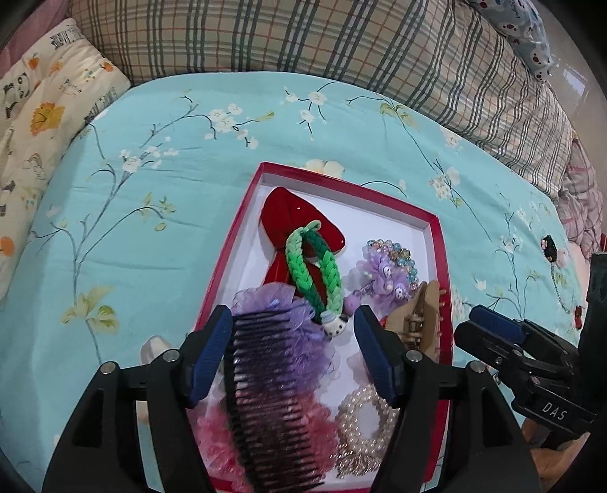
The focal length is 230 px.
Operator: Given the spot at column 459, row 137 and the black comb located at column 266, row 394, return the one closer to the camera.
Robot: It's the black comb located at column 266, row 394.
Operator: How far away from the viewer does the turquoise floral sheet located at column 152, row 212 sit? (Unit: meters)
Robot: Looks like 0.203m.
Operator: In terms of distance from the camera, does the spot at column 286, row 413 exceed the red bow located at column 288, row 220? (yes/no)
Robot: no
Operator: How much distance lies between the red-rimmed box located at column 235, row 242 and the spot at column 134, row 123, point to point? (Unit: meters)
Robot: Straight line: 0.237m.
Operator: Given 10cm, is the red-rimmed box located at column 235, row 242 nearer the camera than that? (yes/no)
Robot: no
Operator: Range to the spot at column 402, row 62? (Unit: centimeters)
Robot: It's about 26.0cm away.
